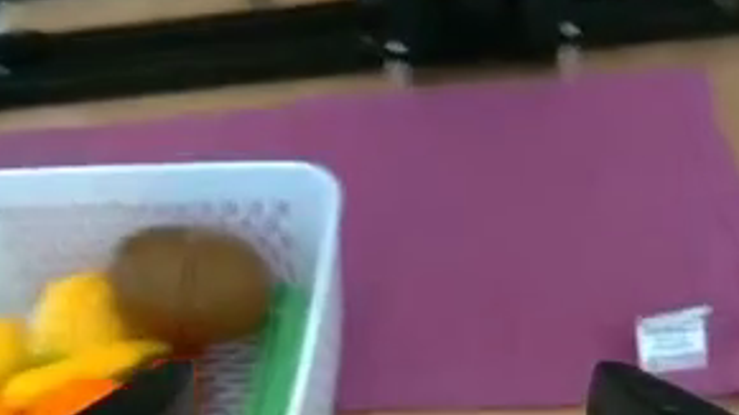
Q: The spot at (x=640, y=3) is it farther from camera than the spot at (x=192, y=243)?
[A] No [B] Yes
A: [B] Yes
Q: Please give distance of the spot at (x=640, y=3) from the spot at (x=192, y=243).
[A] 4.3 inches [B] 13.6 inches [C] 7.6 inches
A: [B] 13.6 inches
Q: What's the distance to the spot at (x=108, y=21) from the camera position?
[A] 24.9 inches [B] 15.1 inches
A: [A] 24.9 inches
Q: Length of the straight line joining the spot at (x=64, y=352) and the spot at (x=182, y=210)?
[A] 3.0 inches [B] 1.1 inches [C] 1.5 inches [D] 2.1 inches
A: [A] 3.0 inches
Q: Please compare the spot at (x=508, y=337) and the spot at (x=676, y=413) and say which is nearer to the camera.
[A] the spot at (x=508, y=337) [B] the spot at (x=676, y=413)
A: [B] the spot at (x=676, y=413)
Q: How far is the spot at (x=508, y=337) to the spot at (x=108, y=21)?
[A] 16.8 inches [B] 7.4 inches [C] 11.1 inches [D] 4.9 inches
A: [A] 16.8 inches
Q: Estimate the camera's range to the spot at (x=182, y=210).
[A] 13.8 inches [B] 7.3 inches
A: [A] 13.8 inches
